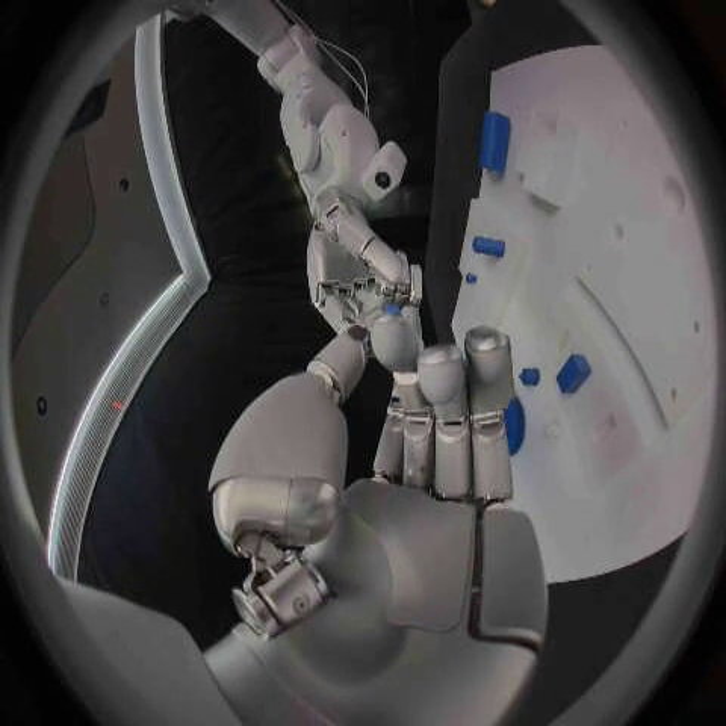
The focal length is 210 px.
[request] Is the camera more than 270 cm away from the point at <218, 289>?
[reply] no
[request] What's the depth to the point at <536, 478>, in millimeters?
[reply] That's 140 mm.
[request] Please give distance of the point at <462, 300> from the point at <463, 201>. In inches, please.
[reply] Looks like 6.2 in.
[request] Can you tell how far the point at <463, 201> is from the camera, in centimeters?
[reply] 31.6 cm, roughly.
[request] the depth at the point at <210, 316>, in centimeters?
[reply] 102.1 cm or so.
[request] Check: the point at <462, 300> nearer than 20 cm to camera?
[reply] no
